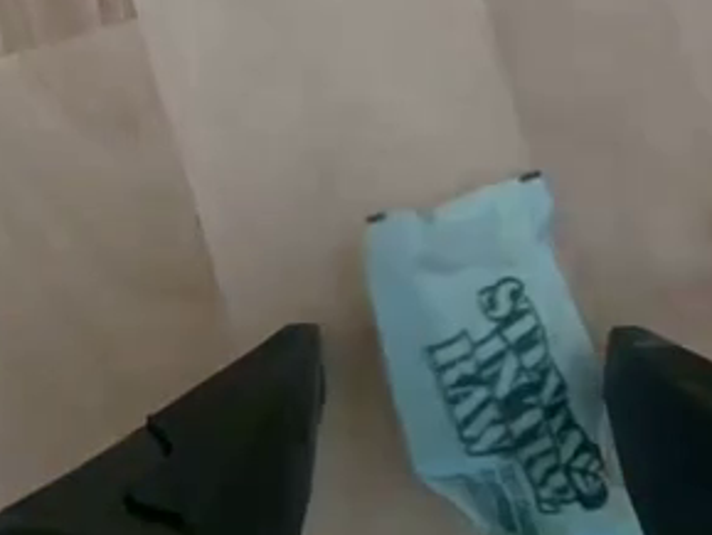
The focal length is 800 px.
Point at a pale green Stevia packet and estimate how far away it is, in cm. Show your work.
Pixel: (498, 393)
Edge pixels: (399, 418), (602, 364)
Size in the image = sqrt((602 - 399)^2 + (418 - 364)^2) = 210 px
True size ≈ 2.7 cm
Distance from the camera = focal length * true size / size in the image = 800 * 2.7 / 210 = 10.3 cm
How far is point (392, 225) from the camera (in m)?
0.101
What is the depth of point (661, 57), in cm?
11.0
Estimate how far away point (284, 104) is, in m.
0.105
